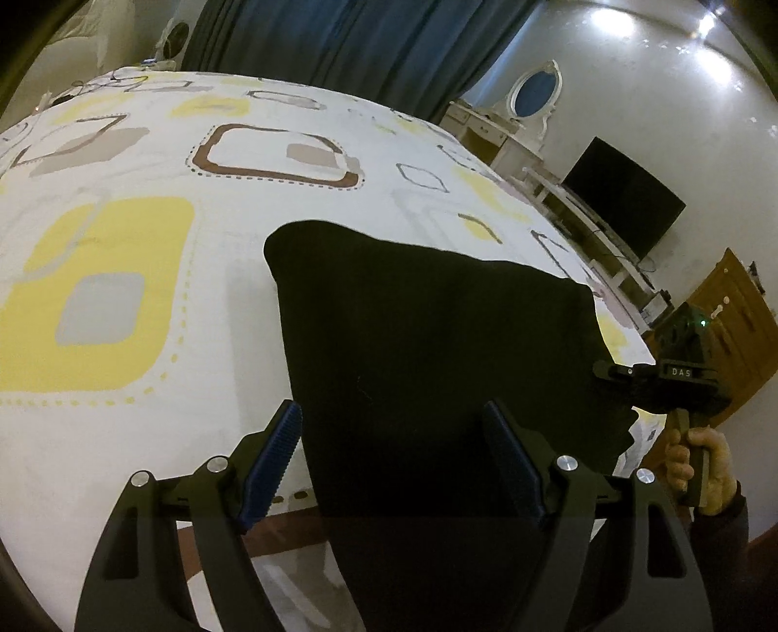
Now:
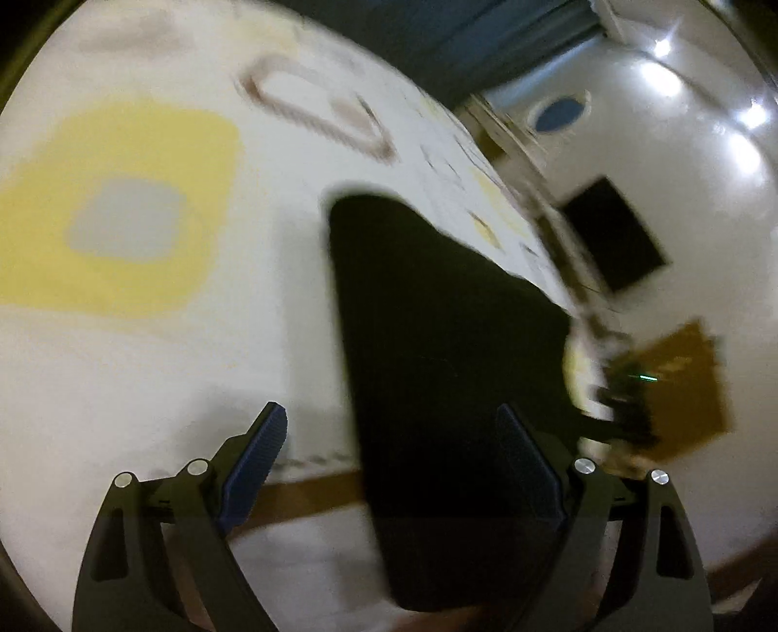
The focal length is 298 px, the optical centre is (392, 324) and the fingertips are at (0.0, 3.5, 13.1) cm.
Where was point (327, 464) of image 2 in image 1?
[305, 497]
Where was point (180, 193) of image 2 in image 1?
[140, 275]
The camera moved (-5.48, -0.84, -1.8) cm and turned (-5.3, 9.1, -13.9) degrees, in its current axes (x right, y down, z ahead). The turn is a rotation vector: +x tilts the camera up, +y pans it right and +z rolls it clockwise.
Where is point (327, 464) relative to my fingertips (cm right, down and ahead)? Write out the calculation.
Match in image 1: (305, 497)
Lens distortion: too large to triangulate
Estimated depth ≈ 13.2 cm
Right of the camera ≈ -3.2 cm
Down from the camera ≈ 6.9 cm
Offset = (right, down, depth) - fingertips = (-3.2, 6.9, 13.2) - (0.0, 3.5, 13.1) = (-3.2, 3.4, 0.1) cm
Would the fingertips close on that exact spot? no
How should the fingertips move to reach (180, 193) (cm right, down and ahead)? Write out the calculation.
Match in image 1: (140, 275)
Lens distortion: too large to triangulate
Estimated depth ≈ 13.8 cm
Right of the camera ≈ -13.3 cm
Down from the camera ≈ -8.2 cm
Offset = (right, down, depth) - fingertips = (-13.3, -8.2, 13.8) - (0.0, 3.5, 13.1) = (-13.3, -11.7, 0.7) cm
Would the fingertips close on that exact spot? no
